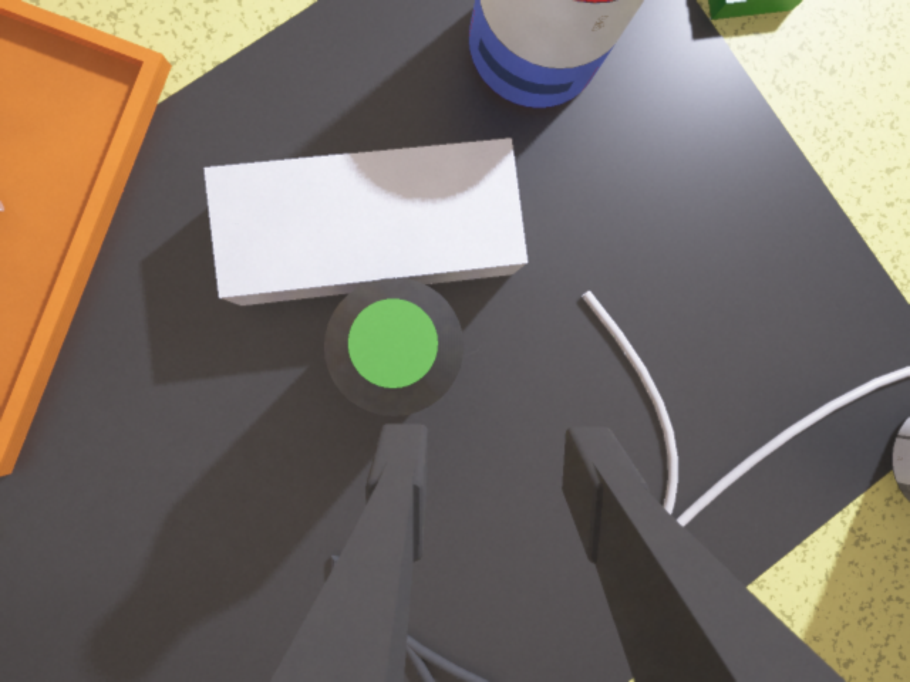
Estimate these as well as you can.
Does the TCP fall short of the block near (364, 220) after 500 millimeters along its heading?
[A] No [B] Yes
A
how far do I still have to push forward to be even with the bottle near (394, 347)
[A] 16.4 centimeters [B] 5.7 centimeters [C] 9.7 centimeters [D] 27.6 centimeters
C
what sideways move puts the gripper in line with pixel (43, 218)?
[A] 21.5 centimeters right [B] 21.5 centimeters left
B
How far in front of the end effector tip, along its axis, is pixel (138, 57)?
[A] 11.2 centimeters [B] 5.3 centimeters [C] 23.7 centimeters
C
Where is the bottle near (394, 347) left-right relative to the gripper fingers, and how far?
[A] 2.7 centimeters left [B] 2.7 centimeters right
A
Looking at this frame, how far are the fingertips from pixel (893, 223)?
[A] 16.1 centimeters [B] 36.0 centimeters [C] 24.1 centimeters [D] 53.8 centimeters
B
